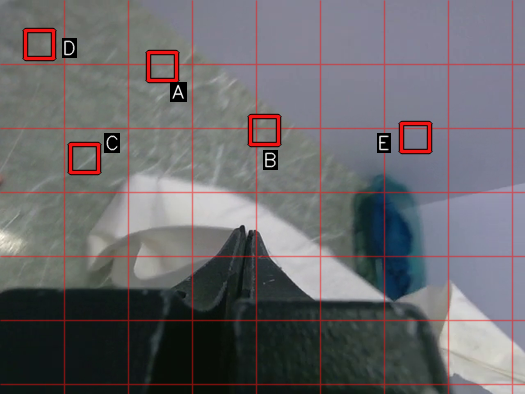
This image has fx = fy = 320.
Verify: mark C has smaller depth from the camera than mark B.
Yes
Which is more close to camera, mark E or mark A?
Mark A
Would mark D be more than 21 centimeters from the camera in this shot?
Yes
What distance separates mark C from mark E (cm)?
68.3 centimeters
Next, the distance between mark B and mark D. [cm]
42.0 centimeters
